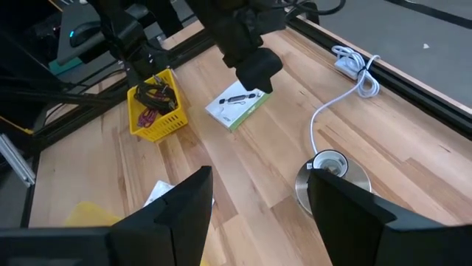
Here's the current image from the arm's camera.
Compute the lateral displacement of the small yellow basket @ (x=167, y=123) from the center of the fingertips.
left 16.0 cm
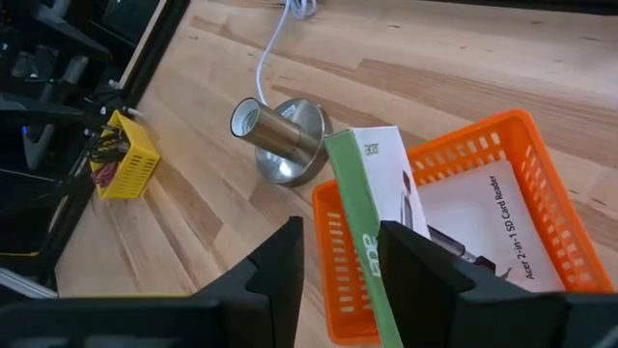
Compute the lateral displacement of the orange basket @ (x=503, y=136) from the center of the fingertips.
right 10.5 cm
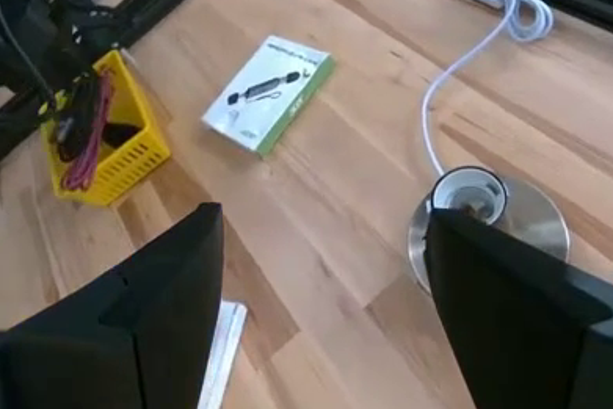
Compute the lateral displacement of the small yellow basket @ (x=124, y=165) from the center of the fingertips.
left 16.6 cm
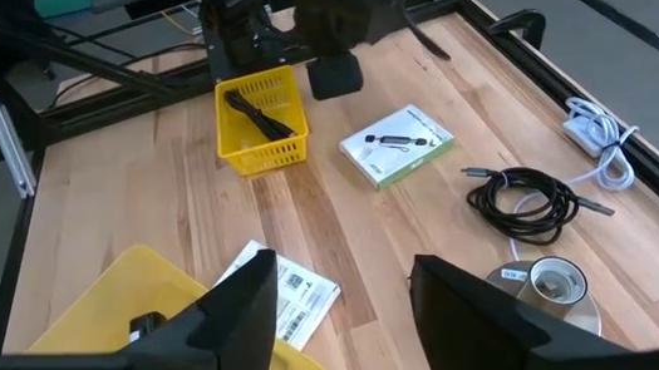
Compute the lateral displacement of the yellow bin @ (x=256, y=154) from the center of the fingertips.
left 7.9 cm
